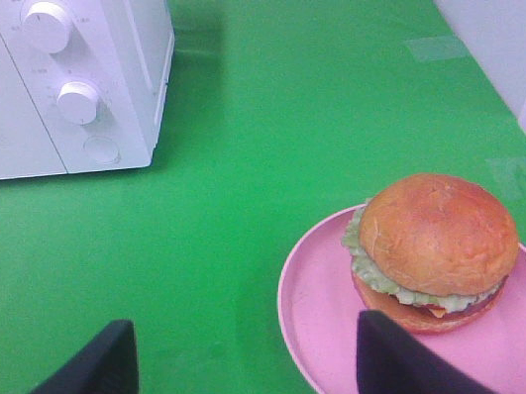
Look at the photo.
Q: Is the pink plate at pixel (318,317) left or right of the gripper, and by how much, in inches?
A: Right 2.7 inches.
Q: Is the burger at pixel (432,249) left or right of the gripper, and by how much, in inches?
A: Right 5.3 inches.
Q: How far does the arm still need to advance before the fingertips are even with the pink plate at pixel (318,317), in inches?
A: 9.7 inches.
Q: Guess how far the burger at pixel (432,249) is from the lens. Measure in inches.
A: 13.1 inches.
